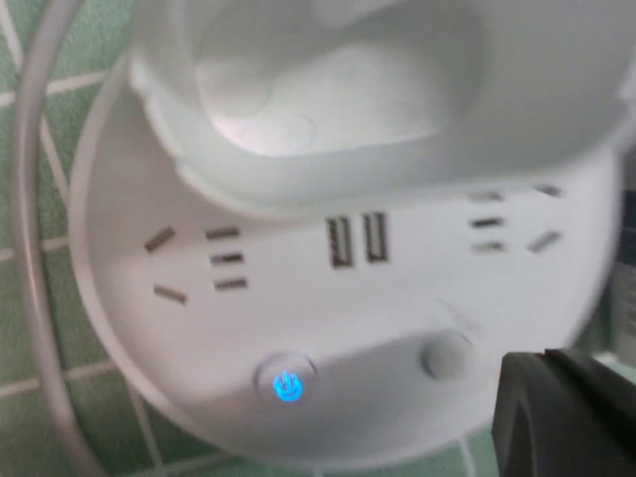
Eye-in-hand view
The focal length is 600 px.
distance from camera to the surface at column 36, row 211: 0.159 metres
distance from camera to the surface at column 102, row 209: 0.135 metres
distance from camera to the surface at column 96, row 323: 0.145 metres
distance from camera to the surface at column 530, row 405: 0.096 metres
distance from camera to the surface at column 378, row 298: 0.147 metres
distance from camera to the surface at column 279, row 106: 0.133 metres
